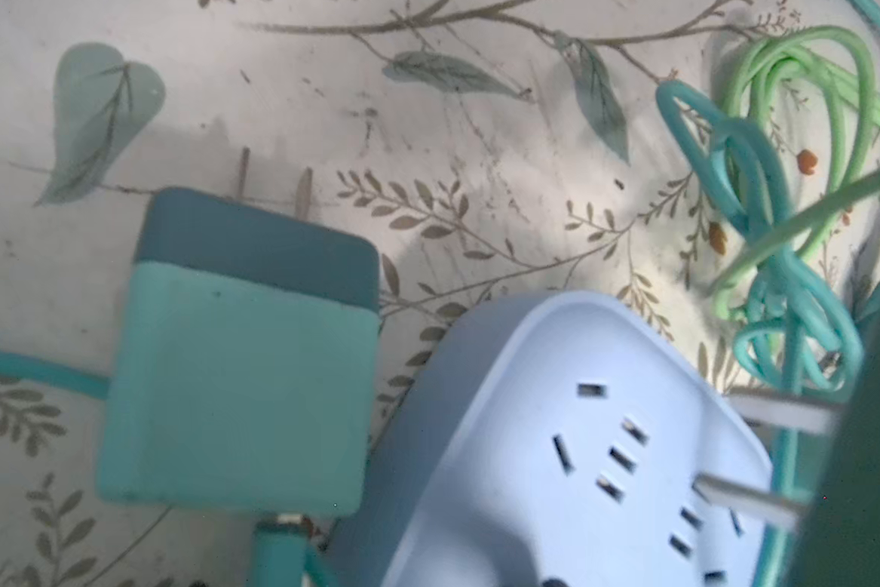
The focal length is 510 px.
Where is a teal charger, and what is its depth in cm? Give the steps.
Pixel: (237, 408)
Edges: (121, 341), (374, 373)
Span in pixels = √((374 − 121)² + (373 − 341)²) = 255 px
Real span ≈ 3.9 cm
Depth = focal length × real span / span in pixels = 510 × 3.9 / 255 = 7.8 cm
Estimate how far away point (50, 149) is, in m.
0.095
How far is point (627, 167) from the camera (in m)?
0.151
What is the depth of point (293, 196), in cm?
11.3
